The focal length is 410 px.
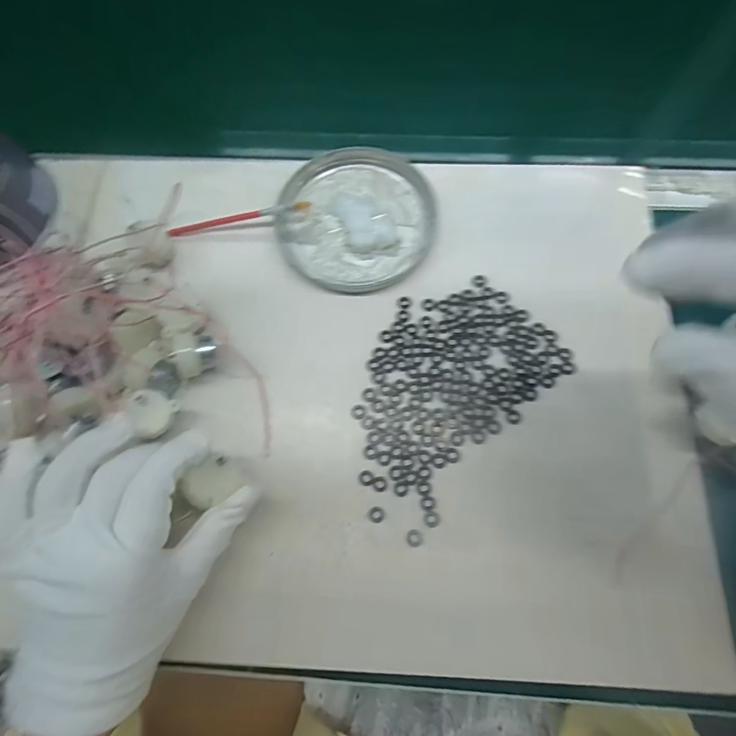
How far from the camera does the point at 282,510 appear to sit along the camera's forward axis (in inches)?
10.97

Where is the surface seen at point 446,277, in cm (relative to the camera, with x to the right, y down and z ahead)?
(6.3, -7.3, 32.7)

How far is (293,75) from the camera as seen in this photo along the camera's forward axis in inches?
33.46

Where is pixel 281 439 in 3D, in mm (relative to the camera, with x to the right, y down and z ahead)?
(-62, 52, 293)

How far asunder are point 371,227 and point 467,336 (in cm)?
11.6

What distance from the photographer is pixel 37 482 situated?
20.8 centimetres

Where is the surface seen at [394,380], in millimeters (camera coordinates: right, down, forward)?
(19, 9, 303)

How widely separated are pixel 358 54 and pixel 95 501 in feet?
3.248

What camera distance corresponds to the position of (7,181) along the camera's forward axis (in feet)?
1.015

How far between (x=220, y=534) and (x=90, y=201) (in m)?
0.304

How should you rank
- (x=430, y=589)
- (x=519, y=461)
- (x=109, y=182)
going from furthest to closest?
1. (x=109, y=182)
2. (x=519, y=461)
3. (x=430, y=589)

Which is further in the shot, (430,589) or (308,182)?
(308,182)

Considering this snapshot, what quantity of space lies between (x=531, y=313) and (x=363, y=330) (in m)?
0.131

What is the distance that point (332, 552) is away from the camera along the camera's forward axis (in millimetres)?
269

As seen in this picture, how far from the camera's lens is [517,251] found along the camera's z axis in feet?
1.075

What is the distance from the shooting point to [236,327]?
1.031 feet

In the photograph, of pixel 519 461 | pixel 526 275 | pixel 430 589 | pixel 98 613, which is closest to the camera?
pixel 98 613

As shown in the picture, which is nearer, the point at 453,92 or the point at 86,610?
the point at 86,610

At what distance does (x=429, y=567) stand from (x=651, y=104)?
3.082ft

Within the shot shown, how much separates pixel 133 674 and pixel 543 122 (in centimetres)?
108.0

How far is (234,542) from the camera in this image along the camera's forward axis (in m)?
0.267

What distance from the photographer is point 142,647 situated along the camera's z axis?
0.679ft

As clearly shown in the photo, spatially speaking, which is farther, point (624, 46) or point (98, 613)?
point (624, 46)
